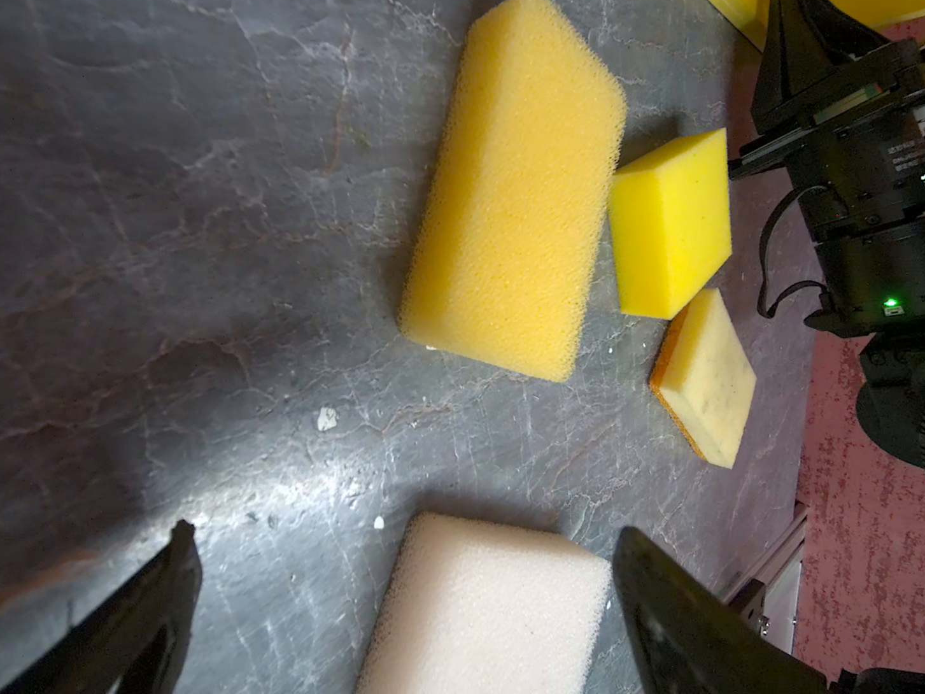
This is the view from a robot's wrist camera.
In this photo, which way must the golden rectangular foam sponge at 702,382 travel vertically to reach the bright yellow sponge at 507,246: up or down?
up

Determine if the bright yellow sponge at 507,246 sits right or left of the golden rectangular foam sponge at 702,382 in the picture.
left

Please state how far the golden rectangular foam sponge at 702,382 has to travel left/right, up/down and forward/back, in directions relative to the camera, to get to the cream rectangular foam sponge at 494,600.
14.8 centimetres left, 5.5 centimetres down, 10.8 centimetres back

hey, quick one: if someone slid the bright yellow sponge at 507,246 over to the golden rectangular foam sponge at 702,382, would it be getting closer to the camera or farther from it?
farther

